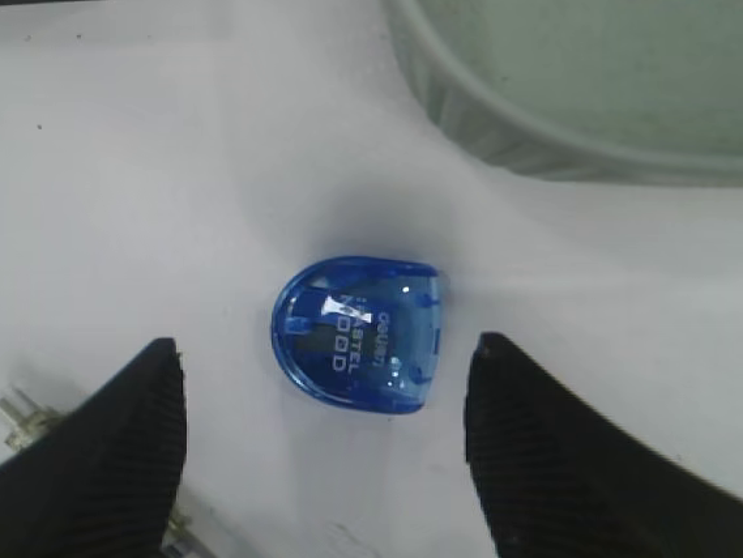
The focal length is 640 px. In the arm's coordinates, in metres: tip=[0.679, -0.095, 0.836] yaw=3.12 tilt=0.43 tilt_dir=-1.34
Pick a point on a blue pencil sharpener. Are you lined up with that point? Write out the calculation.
Blue pencil sharpener: at (355, 329)
Where the gripper would land: (333, 325)
Offset right in the picture ≈ 0.005 m
Offset up in the picture ≈ -0.001 m
Picture right, in the arm's axes = (cos(yaw), sin(yaw)) = (cos(3.12), sin(3.12)) = (-1.000, 0.022)
Picture up, in the arm's axes = (-sin(yaw), cos(yaw)) = (-0.022, -1.000)
Move = offset right × picture right + offset up × picture up = 0.005 × (-1.000, 0.022) + (-0.001) × (-0.022, -1.000) = (-0.005, 0.001) m
Target = tip + move = (0.679, -0.095) + (-0.005, 0.001) = (0.674, -0.094) m
Distance to move = √((-0.005)² + 0.001²) = 0.005 m
Lined up (within 0.02 m)? 0.005 < 0.02, so yes
